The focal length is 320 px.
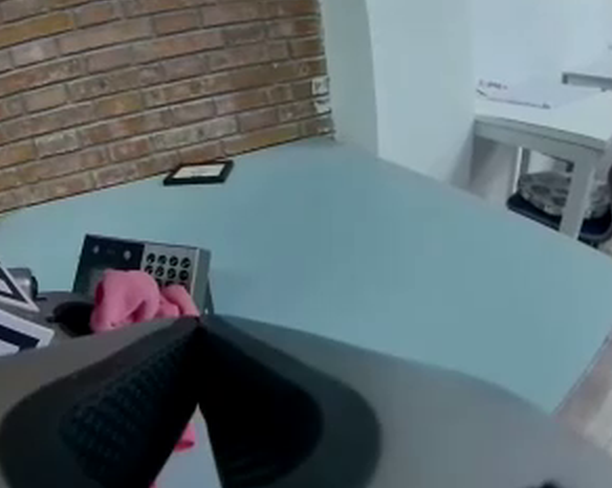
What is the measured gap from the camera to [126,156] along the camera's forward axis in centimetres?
66.1

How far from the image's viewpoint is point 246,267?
44.1cm

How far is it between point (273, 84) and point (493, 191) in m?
1.241

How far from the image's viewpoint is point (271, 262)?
448 mm

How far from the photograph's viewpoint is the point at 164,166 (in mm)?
724

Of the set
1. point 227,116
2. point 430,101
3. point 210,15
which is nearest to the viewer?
point 210,15

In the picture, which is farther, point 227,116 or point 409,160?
point 409,160

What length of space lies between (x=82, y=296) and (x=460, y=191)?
58.4 cm

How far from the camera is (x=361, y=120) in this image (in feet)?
2.619

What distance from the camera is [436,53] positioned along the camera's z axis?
752 millimetres

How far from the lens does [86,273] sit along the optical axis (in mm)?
295

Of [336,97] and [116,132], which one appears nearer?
[116,132]

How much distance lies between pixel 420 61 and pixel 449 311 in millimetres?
658

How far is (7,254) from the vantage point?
1.399 ft

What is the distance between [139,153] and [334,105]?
0.560 m

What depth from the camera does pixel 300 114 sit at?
84.0 cm

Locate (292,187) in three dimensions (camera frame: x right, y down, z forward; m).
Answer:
(-0.025, -0.111, 0.630)

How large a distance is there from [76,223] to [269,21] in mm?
678

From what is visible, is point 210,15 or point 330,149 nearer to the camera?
point 210,15

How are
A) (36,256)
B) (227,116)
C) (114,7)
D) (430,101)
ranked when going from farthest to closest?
(430,101) → (227,116) → (114,7) → (36,256)

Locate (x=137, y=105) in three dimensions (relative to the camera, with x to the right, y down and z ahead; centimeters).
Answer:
(-38.9, -31.6, 61.5)

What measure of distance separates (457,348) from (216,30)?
0.763 m

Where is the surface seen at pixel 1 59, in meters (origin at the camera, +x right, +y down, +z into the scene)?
(-0.658, -0.375, 0.395)
